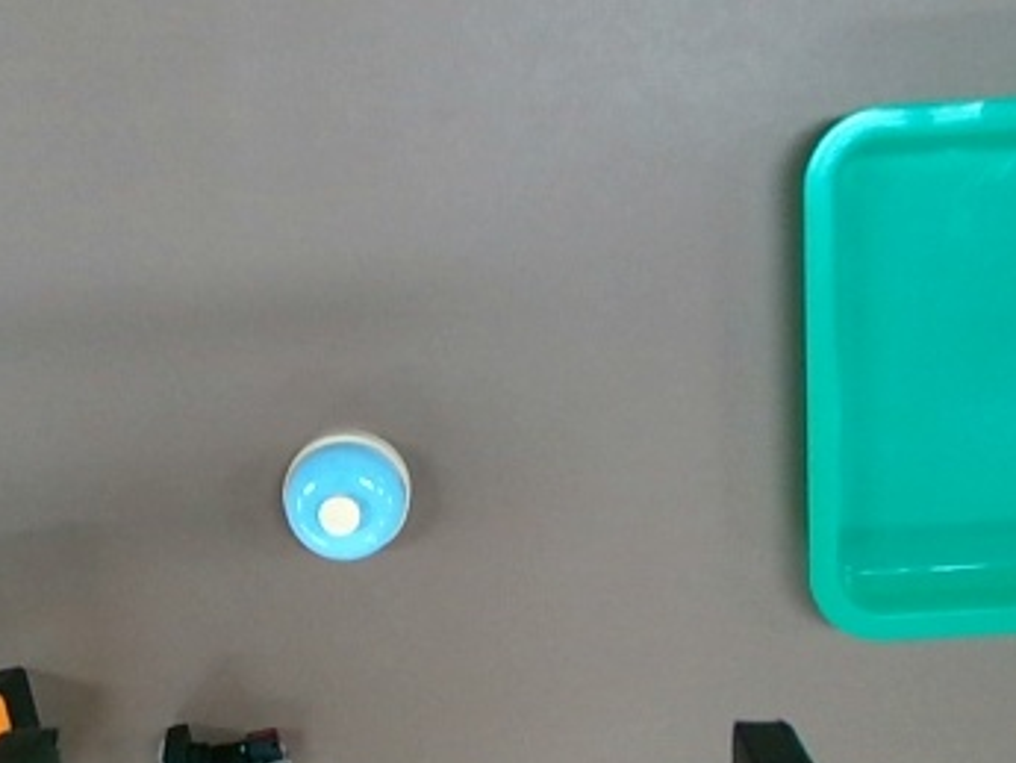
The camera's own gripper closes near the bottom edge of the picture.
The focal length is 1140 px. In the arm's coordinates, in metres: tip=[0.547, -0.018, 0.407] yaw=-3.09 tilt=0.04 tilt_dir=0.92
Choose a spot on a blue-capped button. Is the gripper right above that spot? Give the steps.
Blue-capped button: at (351, 487)
Going straight down, the gripper lands at: (463, 330)
Gap right in the image ~ -0.054 m
Gap up in the image ~ -0.070 m
Image right, in the arm's axes = (cos(yaw), sin(yaw)) = (cos(-3.09), sin(-3.09)) = (-0.999, -0.052)
Image up, in the arm's axes = (-sin(yaw), cos(yaw)) = (0.052, -0.999)
Move = gap right * image right + gap up * image up = -0.054 * (-0.999, -0.052) + (-0.070) * (0.052, -0.999) = (0.050, 0.073) m
Target = tip + move = (0.547, -0.018) + (0.050, 0.073) = (0.597, 0.055) m
Distance to move = sqrt(0.050**2 + 0.073**2) = 0.088 m
Lined up (within 0.02 m)? 0.088 >= 0.02, so no
